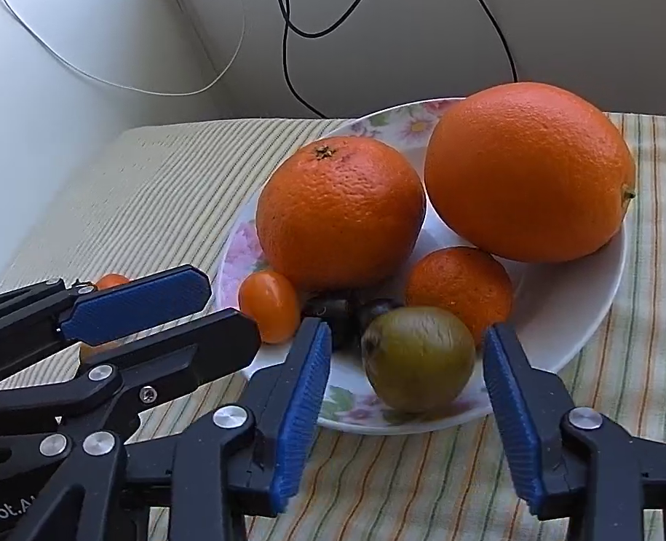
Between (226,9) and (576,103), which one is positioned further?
(226,9)

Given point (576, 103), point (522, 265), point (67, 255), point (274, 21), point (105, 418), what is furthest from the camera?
point (274, 21)

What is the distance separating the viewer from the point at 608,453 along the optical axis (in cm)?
6.2

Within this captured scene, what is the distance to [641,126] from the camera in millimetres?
199

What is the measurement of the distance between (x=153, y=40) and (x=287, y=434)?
0.59 meters

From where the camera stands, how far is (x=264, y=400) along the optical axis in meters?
0.09

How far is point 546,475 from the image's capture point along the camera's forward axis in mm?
66

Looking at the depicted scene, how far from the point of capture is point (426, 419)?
0.423 ft

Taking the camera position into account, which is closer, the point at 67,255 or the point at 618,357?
the point at 618,357

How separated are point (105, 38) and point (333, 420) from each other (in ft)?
1.77

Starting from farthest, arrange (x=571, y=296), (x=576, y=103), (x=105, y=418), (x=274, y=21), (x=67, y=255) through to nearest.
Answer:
(x=274, y=21), (x=67, y=255), (x=571, y=296), (x=576, y=103), (x=105, y=418)

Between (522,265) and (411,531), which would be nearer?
(411,531)

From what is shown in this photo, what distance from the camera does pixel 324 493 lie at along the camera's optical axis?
0.16 m

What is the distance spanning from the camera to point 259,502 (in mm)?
71

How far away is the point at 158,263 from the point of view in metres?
0.29

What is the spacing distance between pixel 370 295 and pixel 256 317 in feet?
0.16

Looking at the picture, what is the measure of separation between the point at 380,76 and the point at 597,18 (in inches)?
9.97

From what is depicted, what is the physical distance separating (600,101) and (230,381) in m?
0.42

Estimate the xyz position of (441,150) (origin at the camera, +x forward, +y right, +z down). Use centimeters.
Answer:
(14.8, 3.7, -4.1)

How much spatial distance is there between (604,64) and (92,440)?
46.9cm

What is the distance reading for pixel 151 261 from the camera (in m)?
0.29

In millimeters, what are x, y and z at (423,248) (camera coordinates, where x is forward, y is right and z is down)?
(203, 41, -10)

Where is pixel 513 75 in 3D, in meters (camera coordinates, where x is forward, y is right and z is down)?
(0.406, 0.184, -0.202)
